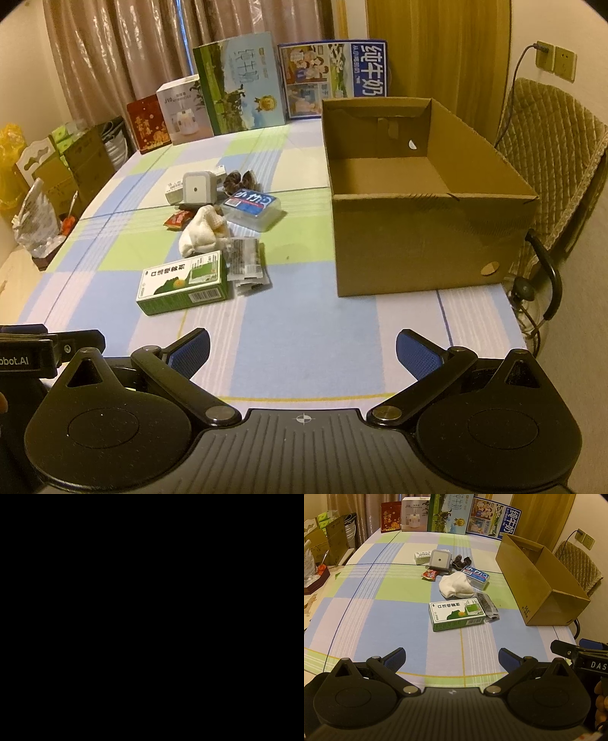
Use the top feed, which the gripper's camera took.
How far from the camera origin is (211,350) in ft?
0.937

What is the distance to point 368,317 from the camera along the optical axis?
293 mm

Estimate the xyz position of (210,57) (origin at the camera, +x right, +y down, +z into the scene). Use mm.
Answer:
(-227, -513, 550)

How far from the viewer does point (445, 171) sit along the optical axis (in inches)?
17.40

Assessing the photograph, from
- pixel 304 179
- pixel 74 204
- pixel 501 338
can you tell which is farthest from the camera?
pixel 74 204

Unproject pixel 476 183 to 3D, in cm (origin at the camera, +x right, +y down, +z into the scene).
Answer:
(24.5, -11.1, 33.6)

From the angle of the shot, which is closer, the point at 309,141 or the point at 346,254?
the point at 346,254

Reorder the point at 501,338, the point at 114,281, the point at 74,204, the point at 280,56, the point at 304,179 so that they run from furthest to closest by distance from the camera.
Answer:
the point at 74,204 > the point at 280,56 > the point at 304,179 > the point at 114,281 > the point at 501,338

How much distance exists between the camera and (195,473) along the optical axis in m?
0.038

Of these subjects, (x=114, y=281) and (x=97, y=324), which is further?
(x=114, y=281)

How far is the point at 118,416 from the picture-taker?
47mm

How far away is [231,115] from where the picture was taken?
0.680 metres

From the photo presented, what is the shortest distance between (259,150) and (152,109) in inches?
14.96

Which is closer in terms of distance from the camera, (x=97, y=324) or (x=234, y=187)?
(x=97, y=324)

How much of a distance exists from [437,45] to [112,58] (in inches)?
68.41

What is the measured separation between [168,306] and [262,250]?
0.144 meters

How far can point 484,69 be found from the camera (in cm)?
62.4

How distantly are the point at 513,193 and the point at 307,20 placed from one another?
1515mm

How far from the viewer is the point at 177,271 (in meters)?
0.332

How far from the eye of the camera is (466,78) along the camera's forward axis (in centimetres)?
65.9

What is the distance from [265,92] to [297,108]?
104mm

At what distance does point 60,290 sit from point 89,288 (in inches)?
3.70

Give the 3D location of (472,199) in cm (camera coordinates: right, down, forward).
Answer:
(14.9, -5.5, 21.3)
